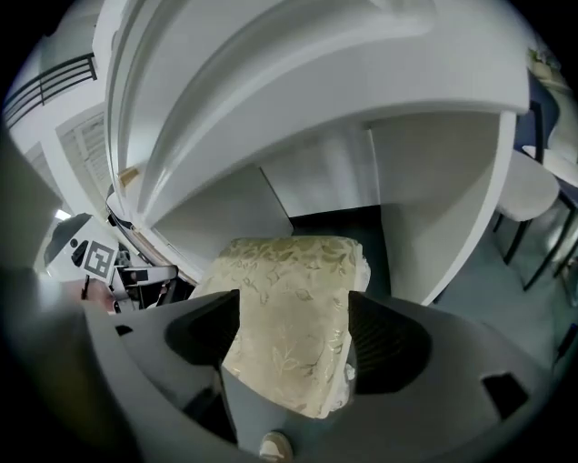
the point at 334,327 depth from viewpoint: 13.3 cm
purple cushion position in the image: Not in the image
